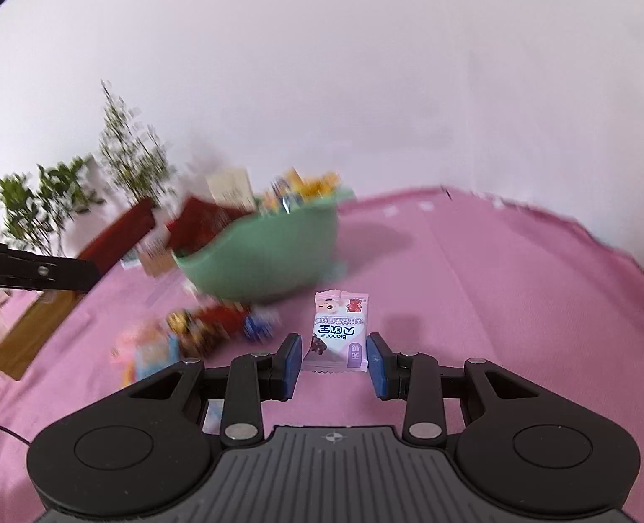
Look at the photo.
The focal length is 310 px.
<question>What depth does the camera see the spot at pixel x=337, y=352 at? Give it in inches.</question>
<answer>The z-distance from the camera to the spot at pixel x=337, y=352 is 5.6 inches.</answer>
<question>which of the spot at pixel x=170, y=102 and the spot at pixel x=401, y=392 does the camera see from farther away</question>
<answer>Between the spot at pixel x=401, y=392 and the spot at pixel x=170, y=102, the one that lies farther from the camera is the spot at pixel x=170, y=102.</answer>
<question>Of the spot at pixel x=208, y=29 and the spot at pixel x=290, y=198, which sits deeper in the scene?</question>
<answer>From the camera's viewpoint, the farther of the spot at pixel x=208, y=29 and the spot at pixel x=290, y=198 is the spot at pixel x=208, y=29.</answer>
<question>Does the spot at pixel x=375, y=215 lie farther from the camera than the spot at pixel x=522, y=164? True or false?</question>
<answer>True.</answer>
<question>Could you work out the distance between the spot at pixel x=208, y=29 and the spot at pixel x=522, y=164? Give it in inches.</question>
<answer>Taking depth into account, the spot at pixel x=208, y=29 and the spot at pixel x=522, y=164 are 25.2 inches apart.</answer>
<question>Find the real distance, not the image one, between the spot at pixel x=337, y=352 and the spot at pixel x=401, y=392. Give it in inches.</question>
<answer>The distance separating the spot at pixel x=337, y=352 and the spot at pixel x=401, y=392 is roughly 2.1 inches.</answer>
